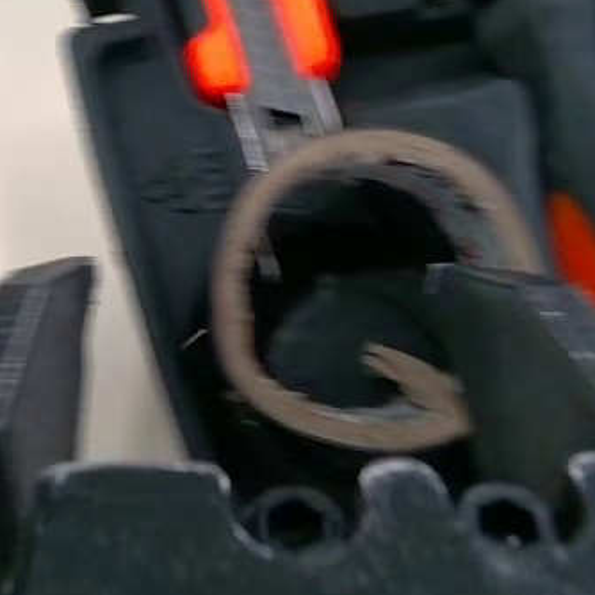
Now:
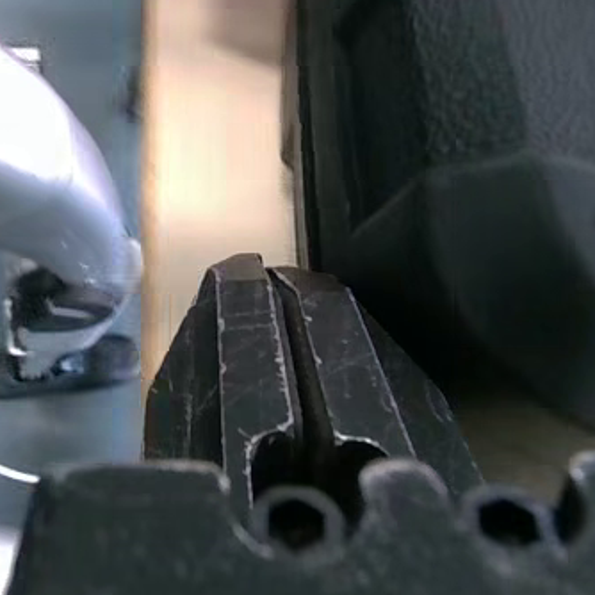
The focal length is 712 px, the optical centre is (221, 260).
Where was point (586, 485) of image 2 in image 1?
on the gripper
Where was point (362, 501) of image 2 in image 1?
on the gripper
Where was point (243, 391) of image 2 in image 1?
on the gripper
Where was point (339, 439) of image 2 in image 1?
on the gripper
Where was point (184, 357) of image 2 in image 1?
on the gripper
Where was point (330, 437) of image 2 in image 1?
on the gripper
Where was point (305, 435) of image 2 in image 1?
on the gripper
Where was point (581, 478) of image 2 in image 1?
on the gripper
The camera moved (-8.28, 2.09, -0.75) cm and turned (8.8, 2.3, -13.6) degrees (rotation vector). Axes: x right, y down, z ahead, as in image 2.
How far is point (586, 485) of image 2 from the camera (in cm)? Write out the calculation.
Match in image 1: it moves with the camera, so can't triangulate
Estimated depth ≈ 5.6 cm
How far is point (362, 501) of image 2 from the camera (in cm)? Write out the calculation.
Match in image 1: it moves with the camera, so can't triangulate
Estimated depth ≈ 5.6 cm
